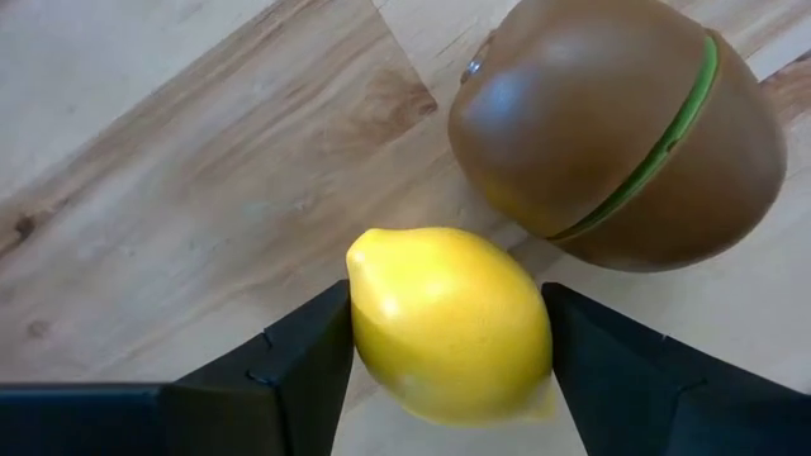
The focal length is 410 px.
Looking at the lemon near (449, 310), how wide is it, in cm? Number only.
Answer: 4.2
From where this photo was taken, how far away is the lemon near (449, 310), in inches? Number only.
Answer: 3.2
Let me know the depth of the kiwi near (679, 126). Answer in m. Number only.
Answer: 0.070
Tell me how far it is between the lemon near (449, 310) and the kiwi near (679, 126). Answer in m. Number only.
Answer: 0.052
